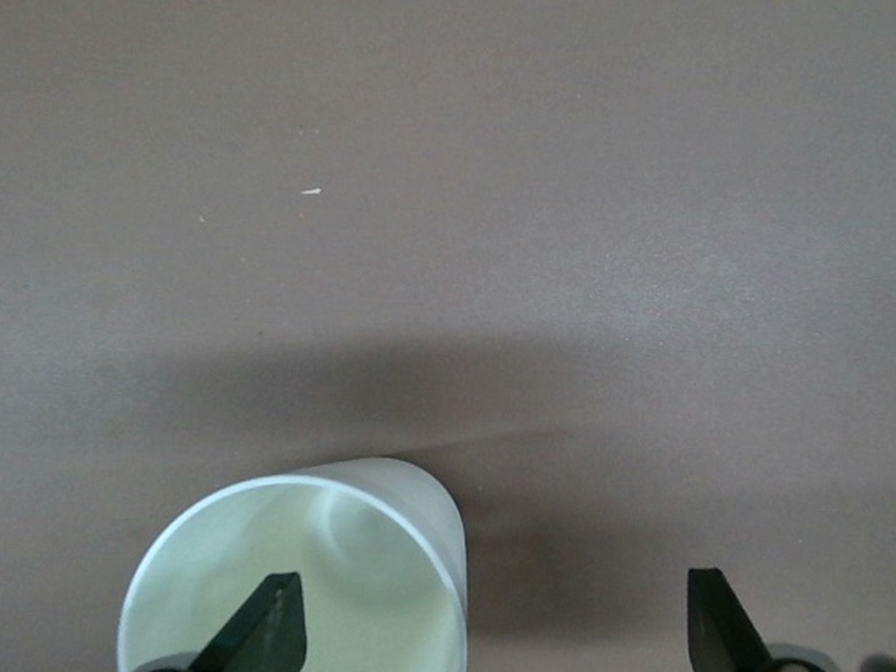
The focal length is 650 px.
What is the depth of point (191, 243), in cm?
22.1
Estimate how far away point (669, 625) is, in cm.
21.9
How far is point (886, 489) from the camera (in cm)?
21.8
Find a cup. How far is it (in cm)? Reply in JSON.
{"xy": [371, 529], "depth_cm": 22.0}
